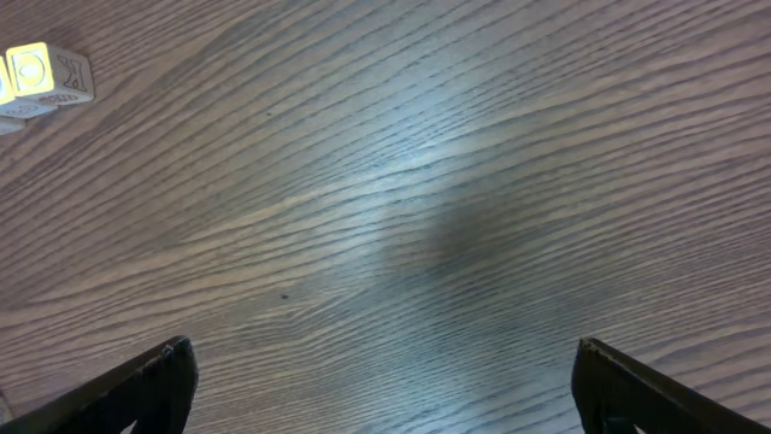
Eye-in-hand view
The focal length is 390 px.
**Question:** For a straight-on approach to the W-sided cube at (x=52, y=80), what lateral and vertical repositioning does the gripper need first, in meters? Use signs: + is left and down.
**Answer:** 0.208, -0.047

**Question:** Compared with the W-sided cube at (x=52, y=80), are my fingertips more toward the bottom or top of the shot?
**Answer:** bottom

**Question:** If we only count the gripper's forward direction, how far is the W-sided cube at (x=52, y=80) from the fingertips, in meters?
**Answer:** 0.182

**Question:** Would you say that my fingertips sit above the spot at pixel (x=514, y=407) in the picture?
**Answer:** yes

